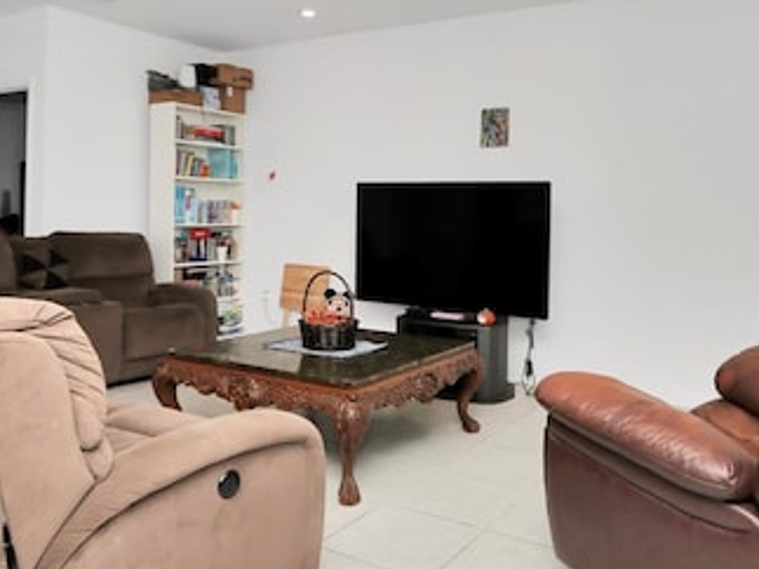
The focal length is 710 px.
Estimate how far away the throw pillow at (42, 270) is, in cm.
434.8
